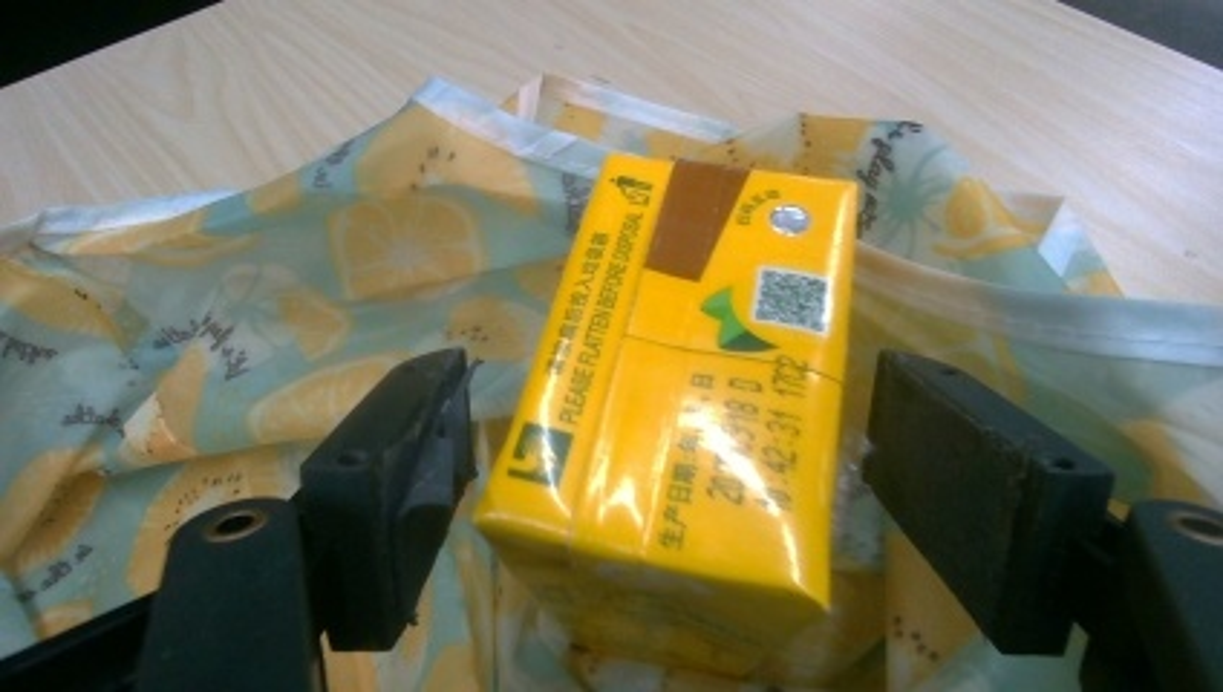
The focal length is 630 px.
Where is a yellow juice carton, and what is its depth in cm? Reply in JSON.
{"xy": [690, 350], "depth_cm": 8.2}
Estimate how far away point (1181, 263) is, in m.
0.22
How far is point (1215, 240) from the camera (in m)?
0.23
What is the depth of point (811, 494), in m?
0.07
